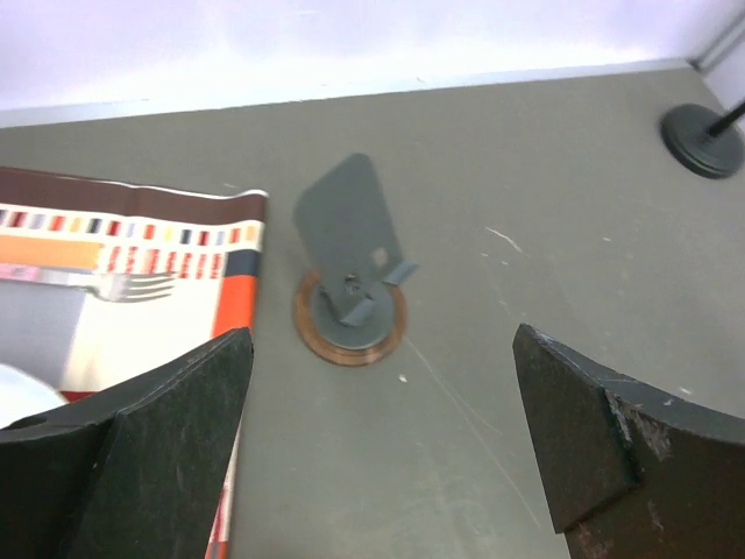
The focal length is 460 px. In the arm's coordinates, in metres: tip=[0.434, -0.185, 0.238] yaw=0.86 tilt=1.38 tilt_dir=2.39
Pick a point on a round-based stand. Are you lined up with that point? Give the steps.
Round-based stand: pixel (345, 346)
Spot straight below the gripper: (321, 444)
Error right in the image: about 0.013 m
Error up in the image: about 0.073 m
Image right, in the arm's axes = (cos(yaw), sin(yaw)) = (cos(0.86), sin(0.86)) = (0.652, 0.758)
Image up, in the arm's axes = (-sin(yaw), cos(yaw)) = (-0.758, 0.652)
Move = error right * image right + error up * image up = 0.013 * (0.652, 0.758) + 0.073 * (-0.758, 0.652) = (-0.047, 0.057) m
Target = tip + move = (0.434, -0.185) + (-0.047, 0.057) = (0.387, -0.128) m
Distance to move = sqrt((-0.047)^2 + 0.057^2) = 0.074 m
Lined up (within 0.02 m)? 0.074 >= 0.02, so no
